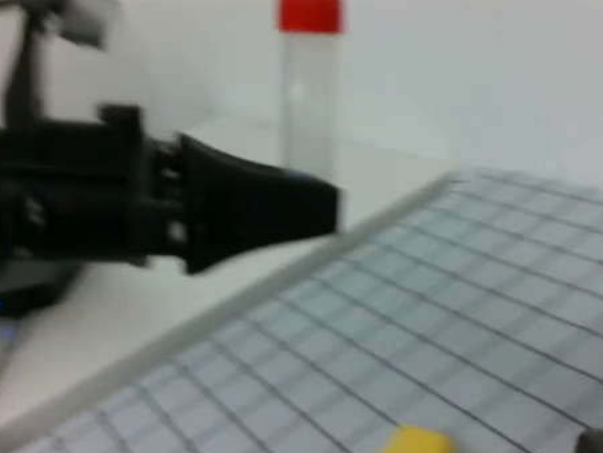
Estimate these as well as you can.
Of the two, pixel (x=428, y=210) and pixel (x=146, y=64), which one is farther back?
Pixel (x=146, y=64)
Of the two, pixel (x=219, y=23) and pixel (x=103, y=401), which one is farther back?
Pixel (x=219, y=23)
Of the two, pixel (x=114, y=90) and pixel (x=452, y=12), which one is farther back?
Pixel (x=114, y=90)
